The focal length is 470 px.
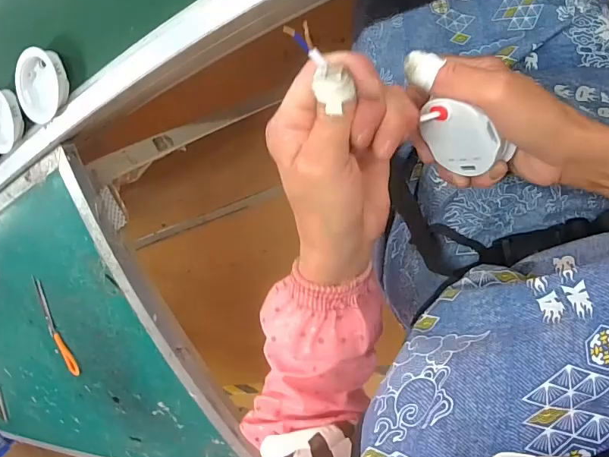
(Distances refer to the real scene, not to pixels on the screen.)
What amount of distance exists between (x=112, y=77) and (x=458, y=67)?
0.28 m

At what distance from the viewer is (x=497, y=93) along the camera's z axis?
24.6 centimetres

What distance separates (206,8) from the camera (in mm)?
306

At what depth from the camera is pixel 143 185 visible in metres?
1.30

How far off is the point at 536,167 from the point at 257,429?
30.4cm

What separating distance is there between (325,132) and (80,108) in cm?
26.0

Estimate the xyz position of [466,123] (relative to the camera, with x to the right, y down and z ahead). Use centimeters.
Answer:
(10.1, -6.4, 27.4)

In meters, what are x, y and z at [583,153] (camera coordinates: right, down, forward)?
(0.172, -0.042, 0.248)

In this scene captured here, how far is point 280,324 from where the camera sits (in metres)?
0.33

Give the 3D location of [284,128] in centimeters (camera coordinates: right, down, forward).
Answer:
(-1.2, -5.7, 26.4)

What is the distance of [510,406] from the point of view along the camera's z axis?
8.49 inches

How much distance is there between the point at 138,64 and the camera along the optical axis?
0.34 metres

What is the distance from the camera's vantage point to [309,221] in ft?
0.89

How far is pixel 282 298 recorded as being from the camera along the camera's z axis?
0.33 meters

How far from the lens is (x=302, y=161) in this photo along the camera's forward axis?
253 millimetres

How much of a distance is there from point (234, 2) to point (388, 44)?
224 mm
